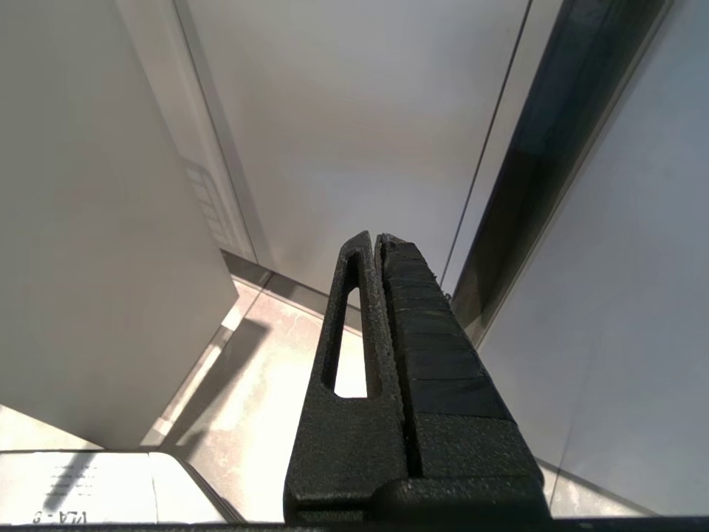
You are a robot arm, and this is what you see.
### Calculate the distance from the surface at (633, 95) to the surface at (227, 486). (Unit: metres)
0.725

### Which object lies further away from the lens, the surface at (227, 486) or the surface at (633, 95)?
surface at (227, 486)

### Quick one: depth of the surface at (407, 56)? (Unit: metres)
0.360

